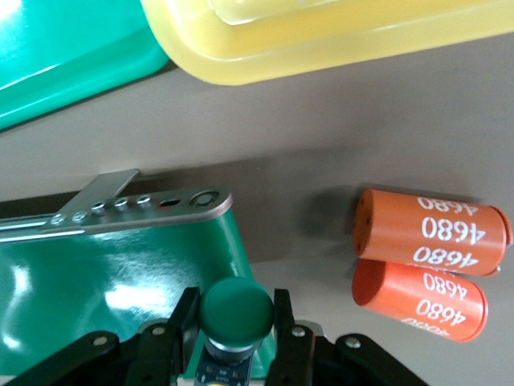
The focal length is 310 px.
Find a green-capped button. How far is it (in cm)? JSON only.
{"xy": [236, 305], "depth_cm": 14.2}
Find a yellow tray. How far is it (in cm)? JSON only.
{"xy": [227, 42], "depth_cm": 15.5}
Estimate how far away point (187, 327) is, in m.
0.132
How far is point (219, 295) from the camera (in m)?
0.145
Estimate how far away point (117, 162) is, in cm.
22.6
